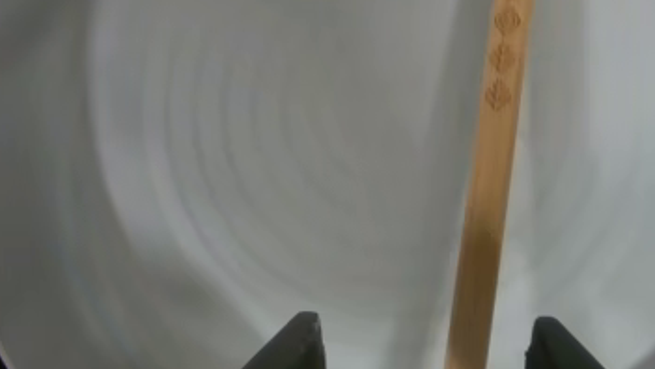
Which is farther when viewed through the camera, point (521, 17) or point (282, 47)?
point (282, 47)

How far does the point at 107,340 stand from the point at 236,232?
0.122ft

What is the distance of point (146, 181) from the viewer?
0.495 ft

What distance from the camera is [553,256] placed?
0.410ft

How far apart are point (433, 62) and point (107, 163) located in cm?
8.1

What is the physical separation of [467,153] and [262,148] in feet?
0.154

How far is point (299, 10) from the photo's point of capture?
0.448ft

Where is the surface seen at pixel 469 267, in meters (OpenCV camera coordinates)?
(0.029, 0.017, 0.123)

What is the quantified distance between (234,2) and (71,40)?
4.0 cm

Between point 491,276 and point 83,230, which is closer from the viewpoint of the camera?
point 491,276

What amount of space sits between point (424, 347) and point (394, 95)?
0.056 metres

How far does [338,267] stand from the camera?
0.139m

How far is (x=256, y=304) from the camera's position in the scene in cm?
14.6

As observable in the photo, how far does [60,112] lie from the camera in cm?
15.1

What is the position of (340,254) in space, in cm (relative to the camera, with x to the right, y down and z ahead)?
(0.4, 1.5, 13.9)

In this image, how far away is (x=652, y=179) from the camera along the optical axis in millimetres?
117

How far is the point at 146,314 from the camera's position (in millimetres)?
150

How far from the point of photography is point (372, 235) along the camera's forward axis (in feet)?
0.447

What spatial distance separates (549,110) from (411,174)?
33 millimetres

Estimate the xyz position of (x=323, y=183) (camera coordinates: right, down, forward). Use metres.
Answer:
(0.000, 0.000, 0.138)

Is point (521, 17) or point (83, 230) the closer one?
point (521, 17)
